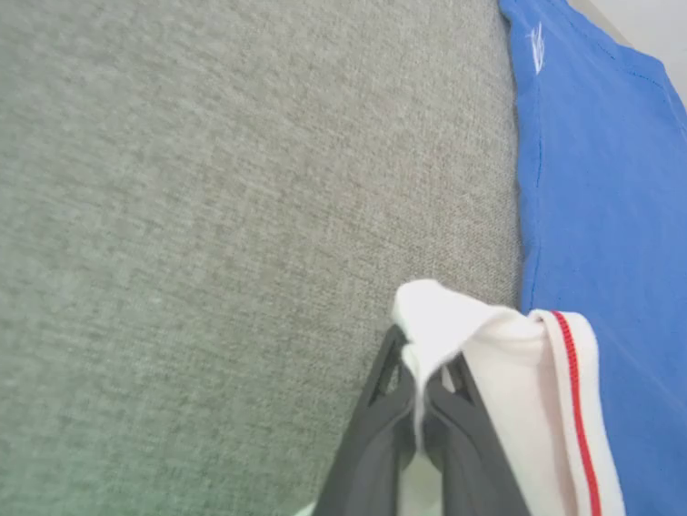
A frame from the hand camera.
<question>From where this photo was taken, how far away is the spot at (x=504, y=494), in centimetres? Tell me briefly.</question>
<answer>In camera coordinates, the spot at (x=504, y=494) has a depth of 6 centimetres.</answer>
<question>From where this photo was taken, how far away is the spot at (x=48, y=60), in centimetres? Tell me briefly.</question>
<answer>In camera coordinates, the spot at (x=48, y=60) has a depth of 10 centimetres.</answer>
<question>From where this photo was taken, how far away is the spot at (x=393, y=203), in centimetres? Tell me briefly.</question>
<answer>In camera coordinates, the spot at (x=393, y=203) has a depth of 13 centimetres.</answer>
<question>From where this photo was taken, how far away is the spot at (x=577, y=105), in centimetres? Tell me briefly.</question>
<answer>In camera coordinates, the spot at (x=577, y=105) has a depth of 18 centimetres.</answer>
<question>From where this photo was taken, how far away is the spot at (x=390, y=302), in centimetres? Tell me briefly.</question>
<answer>In camera coordinates, the spot at (x=390, y=302) has a depth of 12 centimetres.</answer>
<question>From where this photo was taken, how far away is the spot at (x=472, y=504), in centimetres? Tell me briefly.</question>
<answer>In camera coordinates, the spot at (x=472, y=504) has a depth of 6 centimetres.</answer>
